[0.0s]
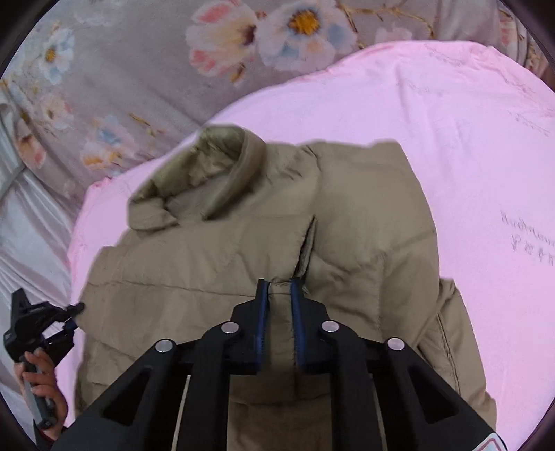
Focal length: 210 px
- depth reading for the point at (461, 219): 12.4 centimeters.
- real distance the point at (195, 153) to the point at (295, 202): 19.2 centimeters.
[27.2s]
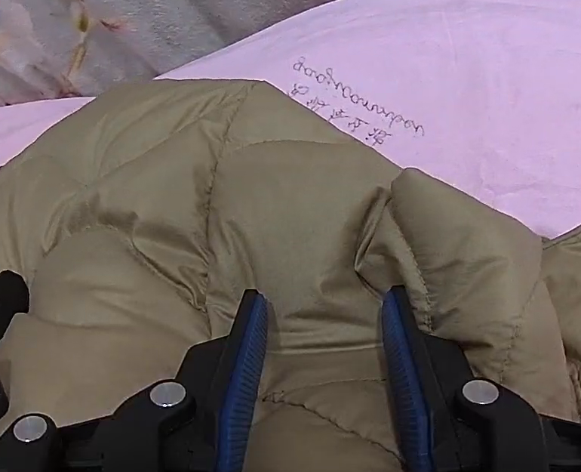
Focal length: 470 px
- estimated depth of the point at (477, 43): 24.9 centimeters.
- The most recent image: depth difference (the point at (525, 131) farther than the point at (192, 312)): 7.3 centimeters.
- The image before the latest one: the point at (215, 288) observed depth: 14.9 centimeters.
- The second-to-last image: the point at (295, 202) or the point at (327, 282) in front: The point at (327, 282).
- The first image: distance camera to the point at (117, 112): 37.2 centimeters.
